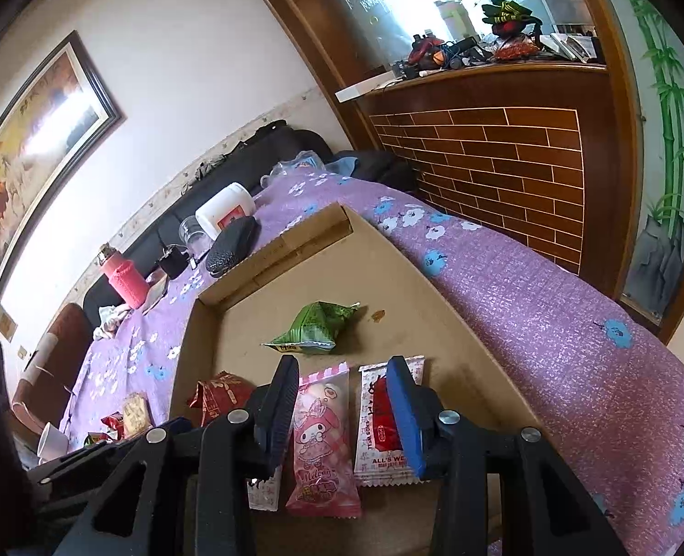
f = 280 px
Please compare the pink snack packet at pixel 322,450 and the green packet at pixel 315,326 and say which is nearer to the camera.
Answer:
The pink snack packet
Please compare point 154,263 and point 326,461 and say which is nearer to the camera.
Answer:
Point 326,461
Please compare point 431,111 and point 471,118 and say which is nearer to the camera.
Answer:
Point 471,118
